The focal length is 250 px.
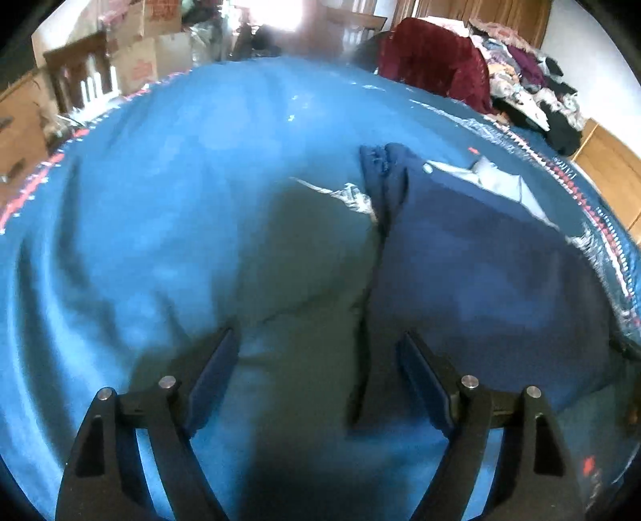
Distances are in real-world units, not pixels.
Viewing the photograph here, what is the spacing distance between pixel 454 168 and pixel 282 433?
37.4 cm

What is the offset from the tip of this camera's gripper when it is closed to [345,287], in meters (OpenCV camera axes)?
(0.015, -0.022, 0.015)

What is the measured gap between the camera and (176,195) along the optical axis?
0.538 ft

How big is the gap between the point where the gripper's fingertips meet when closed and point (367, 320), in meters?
0.027

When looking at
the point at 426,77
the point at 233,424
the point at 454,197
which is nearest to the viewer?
the point at 233,424

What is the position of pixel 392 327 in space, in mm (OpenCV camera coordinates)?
(38, 32, 122)

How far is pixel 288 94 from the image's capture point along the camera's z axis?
1.103 feet

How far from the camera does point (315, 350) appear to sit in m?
0.120

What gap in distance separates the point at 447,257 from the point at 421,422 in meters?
0.114

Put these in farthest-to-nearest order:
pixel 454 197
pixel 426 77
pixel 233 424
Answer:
pixel 426 77 > pixel 454 197 > pixel 233 424

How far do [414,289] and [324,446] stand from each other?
10.1cm

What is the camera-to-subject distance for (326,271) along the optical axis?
15.0cm

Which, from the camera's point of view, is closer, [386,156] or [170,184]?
[170,184]

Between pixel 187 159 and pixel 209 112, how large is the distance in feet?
0.385

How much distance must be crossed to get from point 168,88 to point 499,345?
0.579 metres

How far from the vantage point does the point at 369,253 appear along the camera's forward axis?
0.165 m

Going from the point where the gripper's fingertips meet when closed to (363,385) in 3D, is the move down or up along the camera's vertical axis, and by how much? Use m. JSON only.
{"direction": "down", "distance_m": 0.025}

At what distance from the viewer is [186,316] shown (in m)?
0.115

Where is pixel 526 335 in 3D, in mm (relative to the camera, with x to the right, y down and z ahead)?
(156, 52, 132)

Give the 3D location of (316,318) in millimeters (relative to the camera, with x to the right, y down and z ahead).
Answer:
(-2, 28, 131)

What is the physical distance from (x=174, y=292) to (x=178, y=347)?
32 millimetres

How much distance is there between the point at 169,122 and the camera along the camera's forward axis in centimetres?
22.4

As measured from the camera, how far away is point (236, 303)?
12.7 centimetres

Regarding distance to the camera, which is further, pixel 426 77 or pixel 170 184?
pixel 426 77

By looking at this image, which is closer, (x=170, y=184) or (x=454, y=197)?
(x=170, y=184)

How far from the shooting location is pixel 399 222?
0.173 metres

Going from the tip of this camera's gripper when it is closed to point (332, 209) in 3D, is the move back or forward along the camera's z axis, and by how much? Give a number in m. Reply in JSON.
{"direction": "forward", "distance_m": 0.055}
